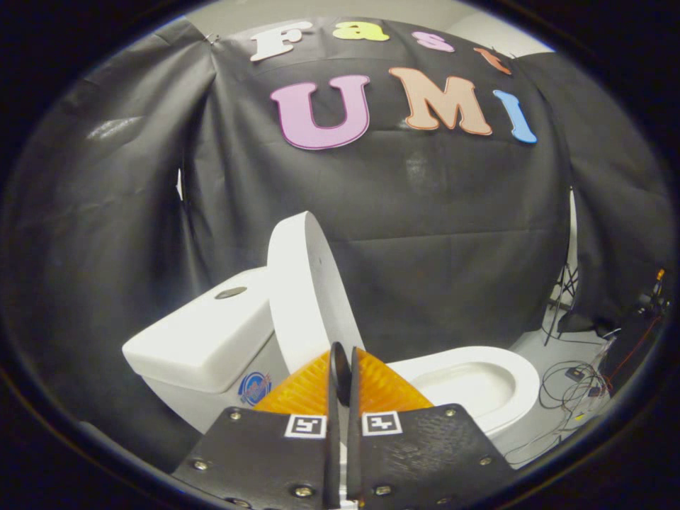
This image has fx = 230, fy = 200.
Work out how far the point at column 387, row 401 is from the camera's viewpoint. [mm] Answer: Approximately 79 millimetres.
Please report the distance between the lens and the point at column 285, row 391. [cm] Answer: Approximately 8.8 centimetres.
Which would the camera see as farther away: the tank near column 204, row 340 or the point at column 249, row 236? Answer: The point at column 249, row 236.
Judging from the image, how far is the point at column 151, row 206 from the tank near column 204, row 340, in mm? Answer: Approximately 523 millimetres.
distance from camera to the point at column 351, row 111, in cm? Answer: Approximately 59.8 centimetres.
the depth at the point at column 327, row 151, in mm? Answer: Approximately 640 millimetres.
